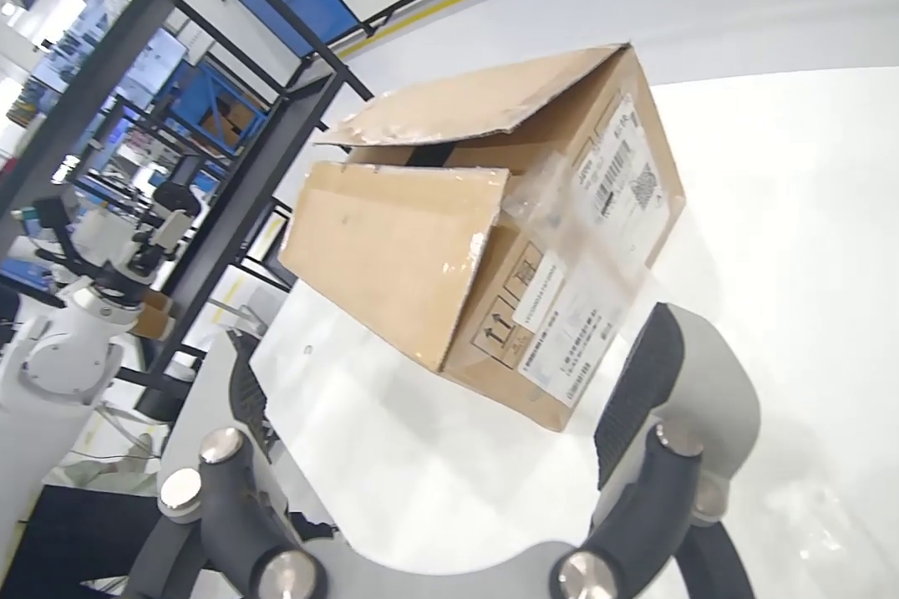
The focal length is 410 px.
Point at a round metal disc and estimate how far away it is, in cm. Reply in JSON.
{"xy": [586, 579], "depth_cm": 5.6}
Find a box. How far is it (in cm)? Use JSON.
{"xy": [563, 196], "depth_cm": 24.2}
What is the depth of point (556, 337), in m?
0.286
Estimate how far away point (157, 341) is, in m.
0.783
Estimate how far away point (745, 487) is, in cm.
24.9
